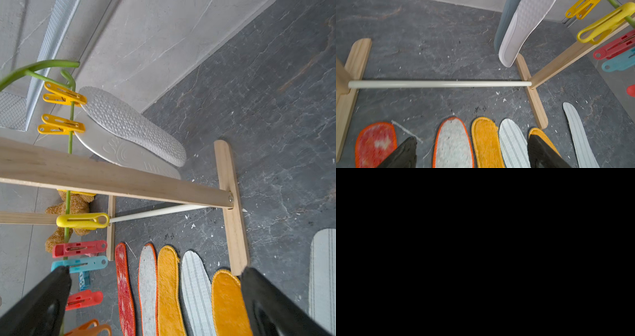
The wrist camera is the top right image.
Operator: Is the insoles at (x=454, y=155) beyond where the jaws end up after a 6cm advance along their pointing direction? Answer yes or no.
Robot: yes
Operator: Should the hand be moved left or right to match up with the insoles at (x=454, y=155)?
Robot: left
Operator: Vertically, in the tool's frame, how far is it from the tool tip's line to the insoles at (x=454, y=155)? [centimeters] Digits only. Count up as positive.
Robot: -15.7
